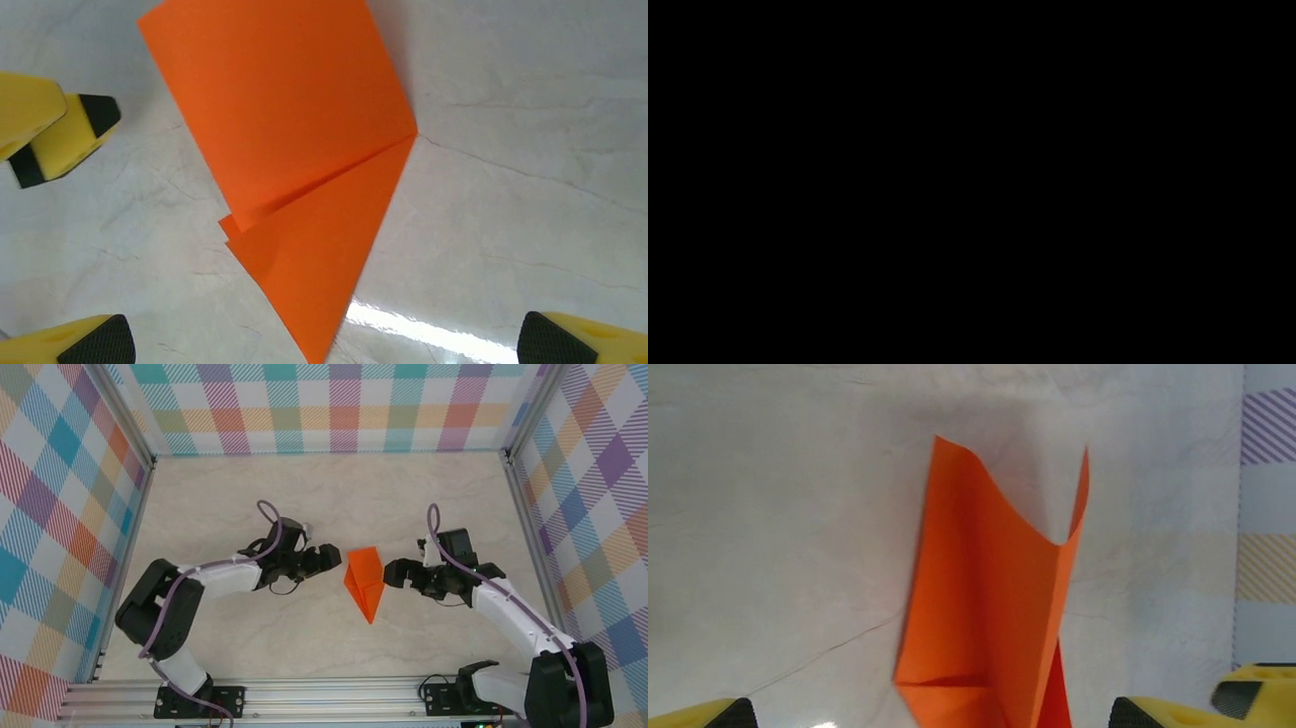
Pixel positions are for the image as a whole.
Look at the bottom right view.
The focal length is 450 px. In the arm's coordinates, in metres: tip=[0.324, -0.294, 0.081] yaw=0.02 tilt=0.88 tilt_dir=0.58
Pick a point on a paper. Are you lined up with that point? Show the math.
Paper: pixel (991, 644)
Spot straight below the gripper: (788, 665)
Offset right in the picture ~ 0.085 m
Offset up in the picture ~ -0.006 m (measured in the arm's xy plane; from this camera angle, the point appears above the landing spot)
Picture right, in the arm's axes = (cos(yaw), sin(yaw)) = (cos(0.02), sin(0.02)) = (1.000, 0.020)
Picture up, in the arm's axes = (-sin(yaw), cos(yaw)) = (-0.020, 1.000)
Move = offset right * picture right + offset up * picture up = 0.085 * (1.000, 0.020) + (-0.006) * (-0.020, 1.000) = (0.085, -0.004) m
Goal = tip + move = (0.324, -0.294) + (0.085, -0.004) = (0.409, -0.298) m
Length of the move = sqrt(0.085**2 + (-0.004)**2) = 0.085 m
Lined up (within 0.02 m)? 0.085 >= 0.02, so no
